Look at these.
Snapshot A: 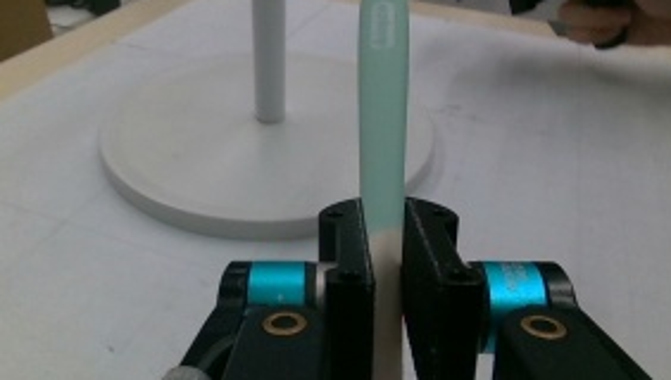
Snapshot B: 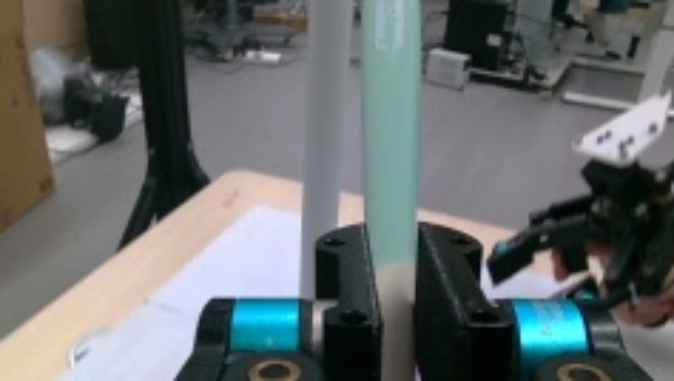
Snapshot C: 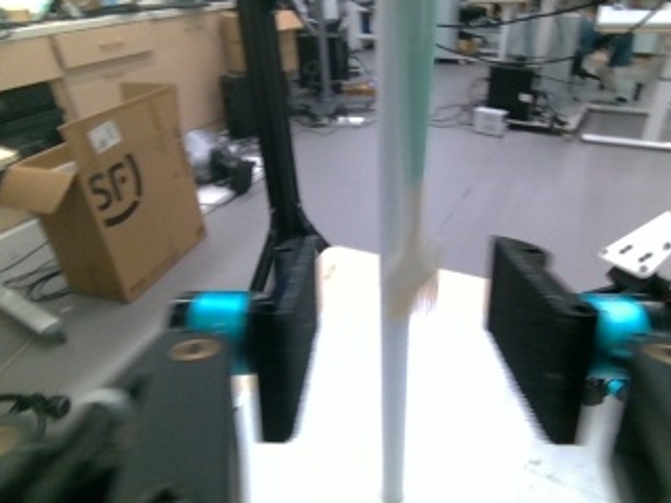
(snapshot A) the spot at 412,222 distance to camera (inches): 3.7
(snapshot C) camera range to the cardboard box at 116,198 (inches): 62.7
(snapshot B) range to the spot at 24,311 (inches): 57.3
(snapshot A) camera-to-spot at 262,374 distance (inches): 2.2
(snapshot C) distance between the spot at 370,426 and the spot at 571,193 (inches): 85.3
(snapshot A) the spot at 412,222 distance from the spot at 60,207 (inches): 9.4
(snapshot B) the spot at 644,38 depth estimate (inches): 153.1
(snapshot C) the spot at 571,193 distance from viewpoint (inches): 87.4
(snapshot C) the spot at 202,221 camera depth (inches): 80.8
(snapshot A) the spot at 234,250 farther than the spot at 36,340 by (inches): 1.9
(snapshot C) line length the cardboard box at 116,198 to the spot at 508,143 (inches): 90.9
